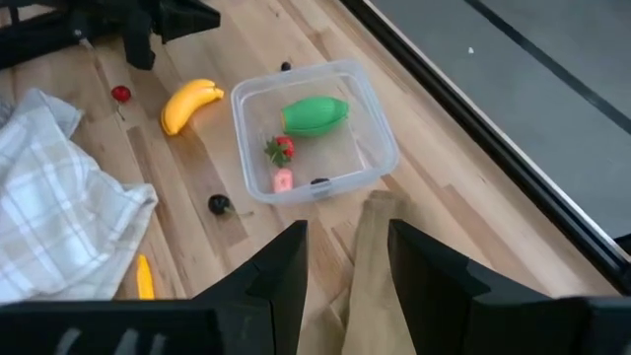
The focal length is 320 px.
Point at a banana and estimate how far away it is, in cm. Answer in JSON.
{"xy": [198, 93], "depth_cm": 44.5}
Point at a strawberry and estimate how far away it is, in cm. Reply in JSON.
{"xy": [279, 149], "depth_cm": 39.5}
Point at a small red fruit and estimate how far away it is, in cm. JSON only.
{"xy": [121, 93], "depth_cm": 45.7}
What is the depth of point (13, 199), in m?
0.327
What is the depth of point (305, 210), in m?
0.391
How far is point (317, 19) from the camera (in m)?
0.543
